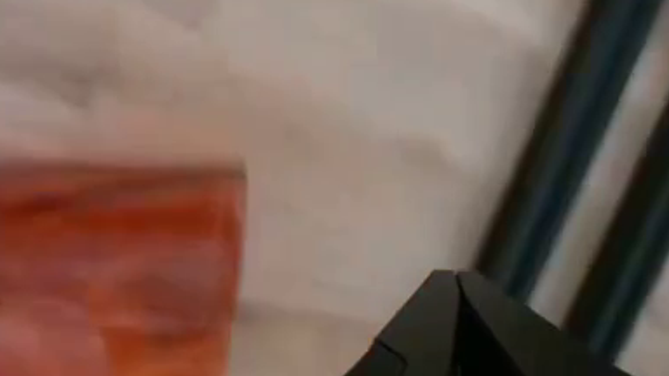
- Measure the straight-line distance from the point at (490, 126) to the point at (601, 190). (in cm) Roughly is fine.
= 6
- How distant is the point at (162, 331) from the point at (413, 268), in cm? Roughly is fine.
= 10
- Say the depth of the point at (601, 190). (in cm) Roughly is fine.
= 23
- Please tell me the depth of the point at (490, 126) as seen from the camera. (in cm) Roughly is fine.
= 22
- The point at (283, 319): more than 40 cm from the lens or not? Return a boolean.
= False
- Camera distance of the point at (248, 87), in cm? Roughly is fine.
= 20
